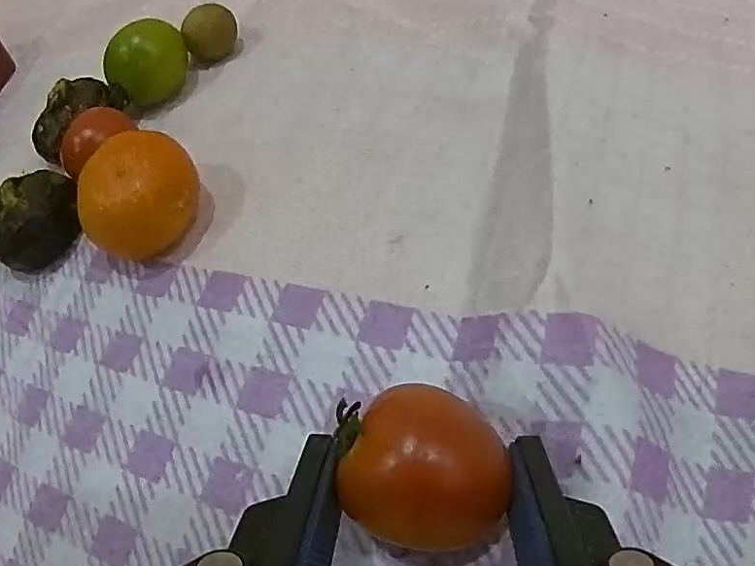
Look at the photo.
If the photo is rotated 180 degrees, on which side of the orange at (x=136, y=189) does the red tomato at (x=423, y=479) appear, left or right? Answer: left
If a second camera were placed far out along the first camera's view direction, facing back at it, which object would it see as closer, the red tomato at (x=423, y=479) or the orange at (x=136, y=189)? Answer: the orange
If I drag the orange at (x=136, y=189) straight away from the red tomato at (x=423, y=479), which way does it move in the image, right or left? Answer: left
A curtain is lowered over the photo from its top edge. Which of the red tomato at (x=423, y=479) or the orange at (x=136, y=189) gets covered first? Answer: the orange
